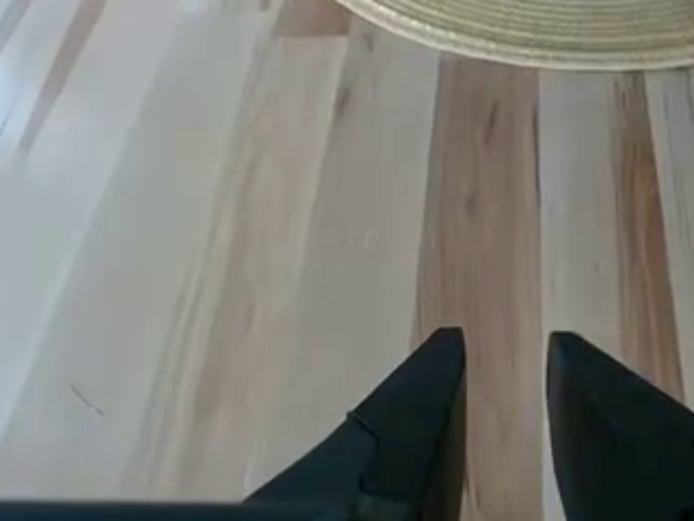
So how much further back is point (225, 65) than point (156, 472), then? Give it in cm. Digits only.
10.3
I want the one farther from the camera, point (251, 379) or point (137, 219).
point (137, 219)
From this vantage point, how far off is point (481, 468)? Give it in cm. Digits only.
20.8
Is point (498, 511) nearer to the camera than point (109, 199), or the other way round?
point (498, 511)
